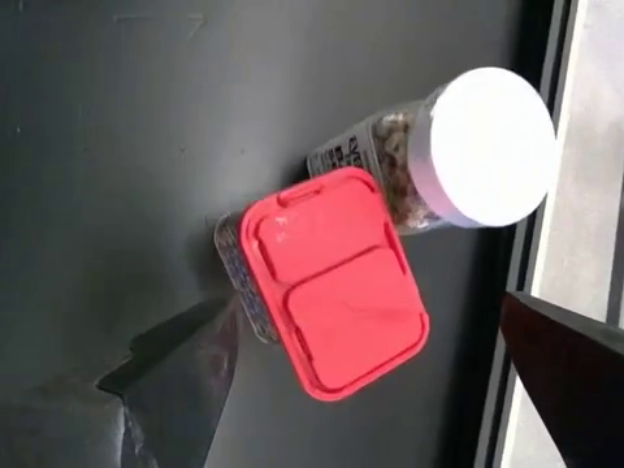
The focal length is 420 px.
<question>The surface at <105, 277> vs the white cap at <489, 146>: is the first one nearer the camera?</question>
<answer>no</answer>
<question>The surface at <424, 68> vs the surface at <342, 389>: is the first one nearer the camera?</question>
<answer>no</answer>
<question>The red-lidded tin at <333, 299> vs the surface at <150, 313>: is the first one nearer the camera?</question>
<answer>yes</answer>
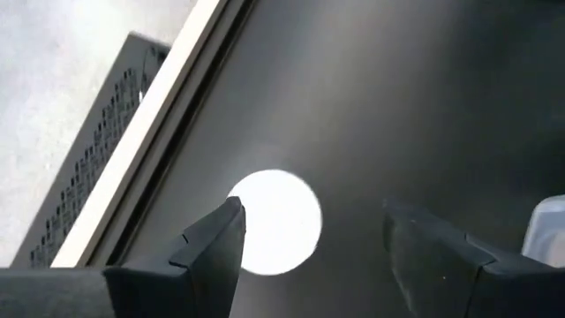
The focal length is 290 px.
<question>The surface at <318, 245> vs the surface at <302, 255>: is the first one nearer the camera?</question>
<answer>no</answer>
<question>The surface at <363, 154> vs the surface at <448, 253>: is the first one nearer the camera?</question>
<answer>no</answer>
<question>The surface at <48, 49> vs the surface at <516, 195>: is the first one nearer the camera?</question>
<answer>no</answer>
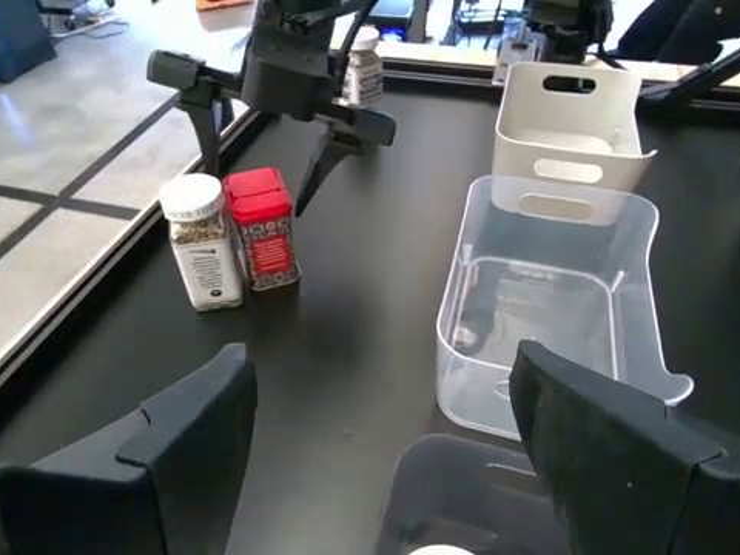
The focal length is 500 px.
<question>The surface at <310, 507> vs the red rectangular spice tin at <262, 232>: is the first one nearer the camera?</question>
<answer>yes</answer>
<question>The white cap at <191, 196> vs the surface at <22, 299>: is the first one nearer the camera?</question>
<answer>yes</answer>
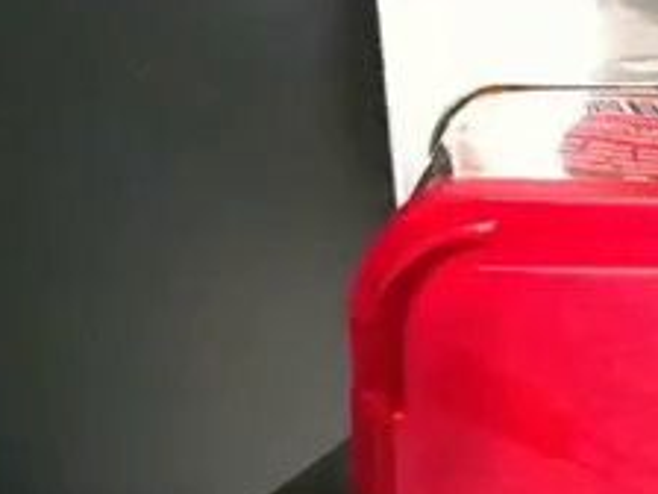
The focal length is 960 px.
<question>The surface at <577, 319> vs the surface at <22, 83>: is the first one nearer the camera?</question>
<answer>yes</answer>
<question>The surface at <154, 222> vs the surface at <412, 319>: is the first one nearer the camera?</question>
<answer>no</answer>
